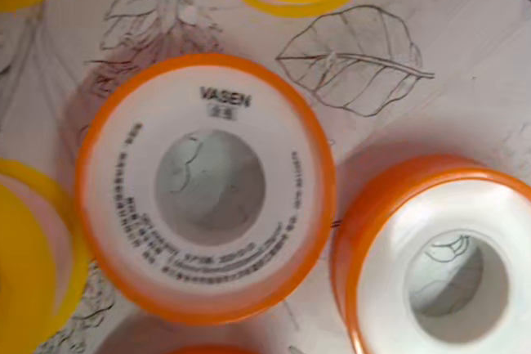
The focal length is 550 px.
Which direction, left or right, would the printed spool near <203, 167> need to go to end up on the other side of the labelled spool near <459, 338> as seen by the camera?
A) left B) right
B) right
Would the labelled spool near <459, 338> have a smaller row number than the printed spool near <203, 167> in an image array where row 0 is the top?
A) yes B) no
B) no
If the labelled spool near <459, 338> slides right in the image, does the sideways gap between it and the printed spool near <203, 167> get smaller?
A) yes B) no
B) no
